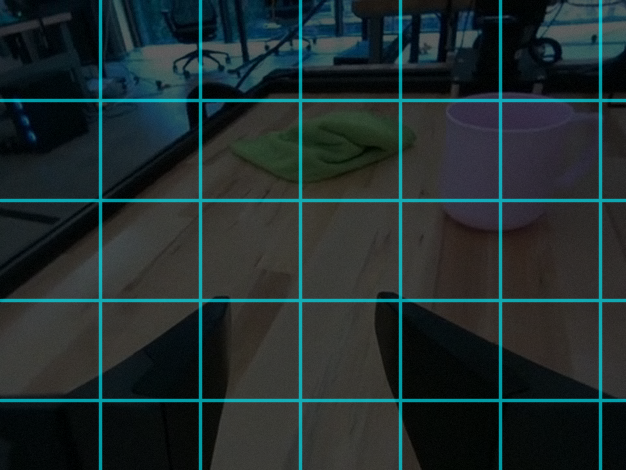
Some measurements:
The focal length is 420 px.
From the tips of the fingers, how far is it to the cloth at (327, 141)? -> 362 millimeters
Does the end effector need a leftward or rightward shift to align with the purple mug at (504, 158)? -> right
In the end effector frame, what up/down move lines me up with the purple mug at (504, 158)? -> 8 millimeters up
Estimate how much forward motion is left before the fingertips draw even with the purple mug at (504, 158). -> 203 millimeters
